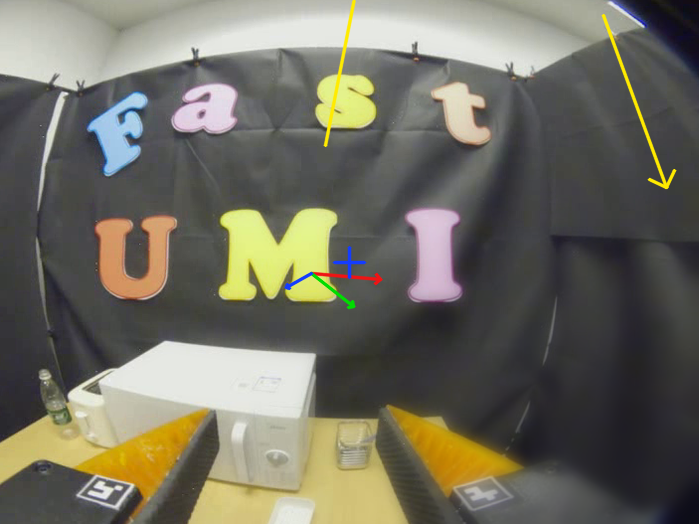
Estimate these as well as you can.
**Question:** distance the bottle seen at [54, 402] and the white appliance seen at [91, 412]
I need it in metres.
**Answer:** 0.131 m.

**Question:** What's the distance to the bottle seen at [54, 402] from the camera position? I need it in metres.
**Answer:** 0.416 m.

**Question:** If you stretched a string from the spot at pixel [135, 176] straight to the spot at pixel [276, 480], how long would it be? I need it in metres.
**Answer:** 1.079 m.

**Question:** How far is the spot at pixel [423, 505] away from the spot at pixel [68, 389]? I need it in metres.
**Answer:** 1.456 m.

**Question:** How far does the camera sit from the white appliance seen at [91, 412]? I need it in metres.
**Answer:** 0.435 m.

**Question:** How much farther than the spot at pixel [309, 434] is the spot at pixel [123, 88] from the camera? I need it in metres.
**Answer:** 0.211 m.

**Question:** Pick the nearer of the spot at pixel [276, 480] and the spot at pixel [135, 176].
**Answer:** The spot at pixel [276, 480].

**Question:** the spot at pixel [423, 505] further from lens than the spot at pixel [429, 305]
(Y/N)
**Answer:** N.

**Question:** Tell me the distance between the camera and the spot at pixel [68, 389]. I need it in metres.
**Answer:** 0.805 m.

